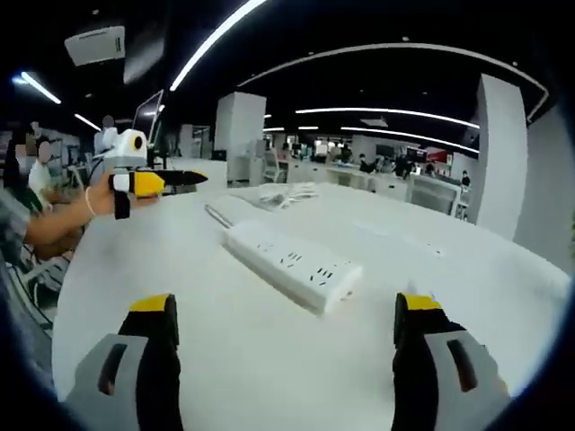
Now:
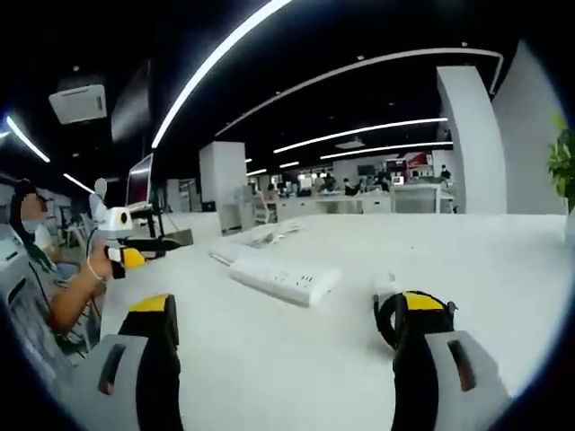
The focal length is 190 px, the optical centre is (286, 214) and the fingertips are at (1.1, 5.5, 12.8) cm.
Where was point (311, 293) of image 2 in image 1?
[328, 296]
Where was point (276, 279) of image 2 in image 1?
[282, 263]
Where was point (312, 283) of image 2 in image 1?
[331, 281]
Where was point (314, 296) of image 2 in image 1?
[332, 301]
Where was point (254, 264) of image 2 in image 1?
[258, 233]
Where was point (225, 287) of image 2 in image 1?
[221, 258]
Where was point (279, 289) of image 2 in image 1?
[287, 279]
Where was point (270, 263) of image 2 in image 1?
[278, 235]
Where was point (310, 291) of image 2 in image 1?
[328, 293]
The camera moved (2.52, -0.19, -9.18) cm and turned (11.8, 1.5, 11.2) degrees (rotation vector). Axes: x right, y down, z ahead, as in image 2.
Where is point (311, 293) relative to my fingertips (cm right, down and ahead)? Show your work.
In image 1: (328, 296)
Lens distortion: small
Corrected for the turn = (328, 296) rotated by (-11.8, -1.5, -11.2) degrees = (348, 336)
Parallax in y = 336 − 293 = 43 px
Pixels from centre = 336 − 214 = 122 px
Depth = (focal length × move down − pixels from centre × move ahead) / parallax = (190 × (-0.19) − 122 × (-9.18)) / 43 = (-36.1 − (-1119.96)) / 43 = 1083.86 / 43 = 25.2 cm
Right of the camera ≈ 3.6 cm
Down from the camera ≈ 11.1 cm
From the fingertips = (right, down, depth) − fingertips = (3.6, 11.1, 25.2) − (1.1, 5.5, 12.8) = (2.5, 5.6, 12.4) cm
If I closed now, would that point be between the fingertips? no
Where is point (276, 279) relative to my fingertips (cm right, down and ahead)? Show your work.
In image 1: (282, 263)
Lens distortion: too large to triangulate
Estimated depth ≈ 30.6 cm
Right of the camera ≈ -1.6 cm
Down from the camera ≈ 10.9 cm
From the fingertips = (right, down, depth) − fingertips = (-1.6, 10.9, 30.6) − (1.1, 5.5, 12.8) = (-2.7, 5.4, 17.8) cm
If I closed now, would that point be between the fingertips? no
